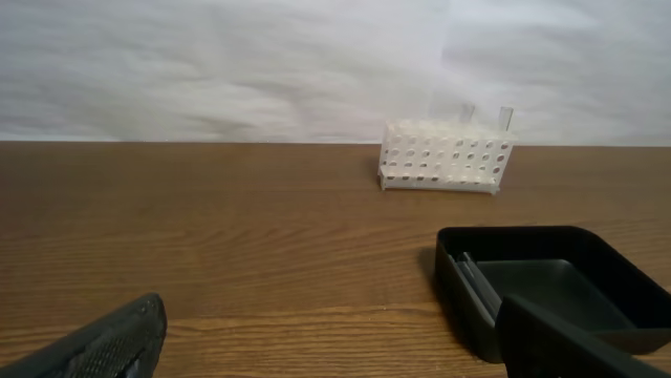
**Distance from point (x=663, y=200) to the table located at (x=210, y=231)?
[A] 31.7 cm
[B] 147.8 cm
[C] 68.5 cm
[D] 14.7 cm**
[C]

**Would you say point (x=57, y=39) or the table located at (x=210, y=231) is farther from the camera?
[A] point (x=57, y=39)
[B] the table located at (x=210, y=231)**
[A]

**Which is at a greater distance from the camera, point (x=368, y=326) or point (x=554, y=70)?
[A] point (x=368, y=326)
[B] point (x=554, y=70)**
[B]

**what depth is point (x=627, y=121) at
[A] 24.2 cm
[B] 41.1 cm
[C] 69.7 cm**
[C]

**depth of point (x=634, y=339)
[A] 81.0 cm
[B] 15.9 cm
[C] 27.3 cm
[D] 47.1 cm**
[C]

**From the viewpoint of this shot, is point (x=298, y=185) under 90 cm away?
[A] No
[B] Yes**
[B]

**Tell me the distance between the camera and point (x=663, y=200).
[A] 27.7 cm
[B] 103.3 cm
[C] 53.5 cm**
[C]

**Next, the distance between point (x=368, y=326) and point (x=57, y=39).
[A] 60.4 cm
[B] 30.9 cm
[C] 15.8 cm**
[A]

